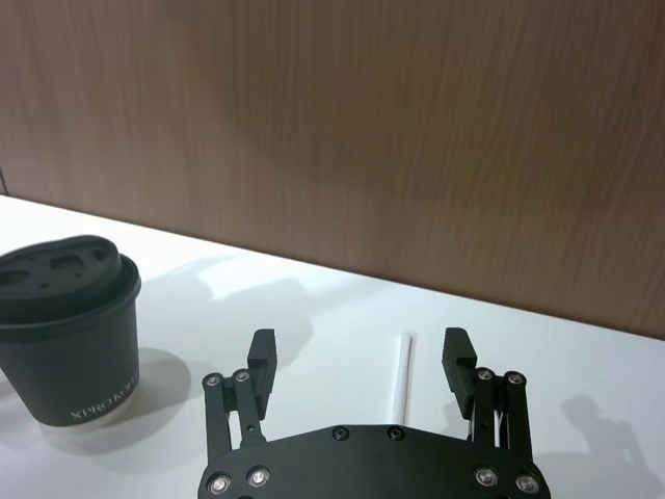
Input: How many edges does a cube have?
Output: A cube has 12 edges.
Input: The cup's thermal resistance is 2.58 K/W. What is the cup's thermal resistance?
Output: The cup's thermal resistance is 2.58 K/W.
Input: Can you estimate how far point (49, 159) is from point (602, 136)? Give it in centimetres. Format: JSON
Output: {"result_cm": 63.0}
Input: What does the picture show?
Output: A black two-fingered gripper is over a white surface with a thin white stick and a dark lidded cup, in front of a brown wood-grain panel.
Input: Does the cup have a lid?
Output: Yes, it does.
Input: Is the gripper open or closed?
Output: It is open.
